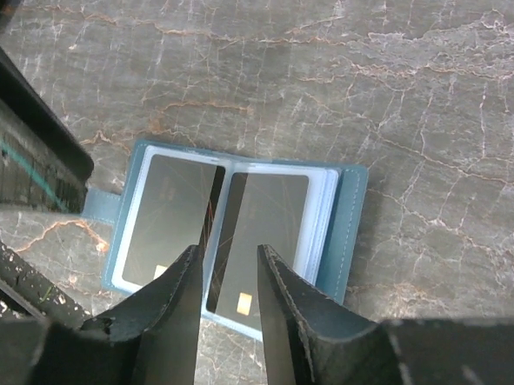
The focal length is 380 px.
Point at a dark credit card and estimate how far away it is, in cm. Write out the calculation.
Location: (266, 198)
Edge pixels: (242, 322), (271, 174)
Apparent size = √((271 − 242)² + (322 − 174)²) = 151 px
Actual size ≈ 8.6 cm
Depth = focal length × actual size / apparent size = 380 × 8.6 / 151 = 21.6 cm
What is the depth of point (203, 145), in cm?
25.0
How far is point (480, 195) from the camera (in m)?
0.198
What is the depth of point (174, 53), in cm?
26.6
